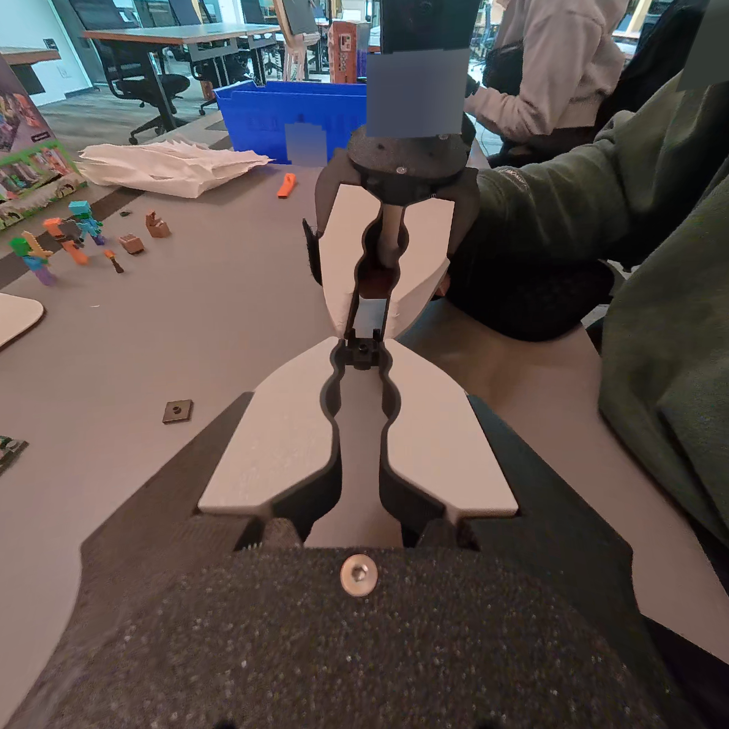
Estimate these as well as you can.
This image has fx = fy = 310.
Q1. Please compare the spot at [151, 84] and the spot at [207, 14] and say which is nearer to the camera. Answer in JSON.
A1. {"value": "spot at [151, 84]"}

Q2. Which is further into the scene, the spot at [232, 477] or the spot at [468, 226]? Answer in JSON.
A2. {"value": "spot at [468, 226]"}

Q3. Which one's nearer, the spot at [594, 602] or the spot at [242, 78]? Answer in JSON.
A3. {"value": "spot at [594, 602]"}

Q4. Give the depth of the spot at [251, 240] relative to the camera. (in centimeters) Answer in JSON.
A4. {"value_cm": 37.6}

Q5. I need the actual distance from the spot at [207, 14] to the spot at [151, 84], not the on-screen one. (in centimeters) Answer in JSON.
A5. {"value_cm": 281.7}

